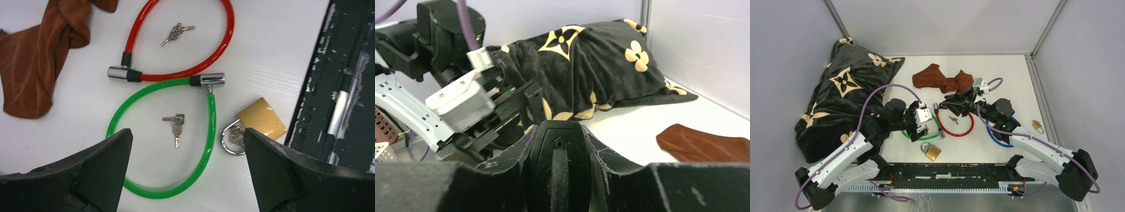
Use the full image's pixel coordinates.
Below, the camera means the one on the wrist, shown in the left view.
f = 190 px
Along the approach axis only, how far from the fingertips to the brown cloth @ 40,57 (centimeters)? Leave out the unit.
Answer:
23.1
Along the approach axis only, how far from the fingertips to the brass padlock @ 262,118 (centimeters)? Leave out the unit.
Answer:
9.3
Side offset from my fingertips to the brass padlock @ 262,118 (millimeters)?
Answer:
114 right
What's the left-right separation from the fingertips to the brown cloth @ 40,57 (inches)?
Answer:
11.4 left
